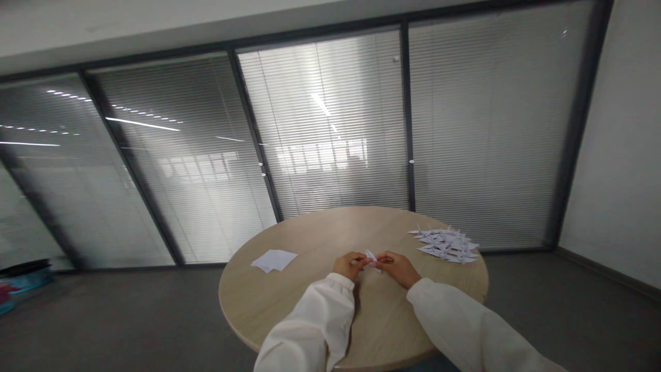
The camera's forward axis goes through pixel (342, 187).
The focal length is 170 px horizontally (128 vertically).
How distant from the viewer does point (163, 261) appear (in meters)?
1.69

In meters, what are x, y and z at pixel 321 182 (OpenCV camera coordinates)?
(-0.224, -0.065, 1.776)

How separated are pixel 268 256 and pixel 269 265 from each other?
5.1 cm

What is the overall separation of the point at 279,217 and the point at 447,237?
4.089ft

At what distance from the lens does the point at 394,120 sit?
3.778 feet

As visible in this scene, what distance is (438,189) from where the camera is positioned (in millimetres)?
1268

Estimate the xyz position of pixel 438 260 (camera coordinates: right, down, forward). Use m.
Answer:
(0.275, 0.282, 0.473)

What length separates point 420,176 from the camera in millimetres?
1239

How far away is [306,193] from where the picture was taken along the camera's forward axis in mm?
1724

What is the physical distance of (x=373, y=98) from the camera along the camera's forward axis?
1117mm

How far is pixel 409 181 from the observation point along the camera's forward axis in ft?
4.15

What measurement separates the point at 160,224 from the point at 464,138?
9.102ft

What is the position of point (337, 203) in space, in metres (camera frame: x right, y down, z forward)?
(-0.056, 0.239, 1.816)

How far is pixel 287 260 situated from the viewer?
0.55m

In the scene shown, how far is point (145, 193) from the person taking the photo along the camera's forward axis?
5.157 ft

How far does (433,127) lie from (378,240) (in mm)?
1118
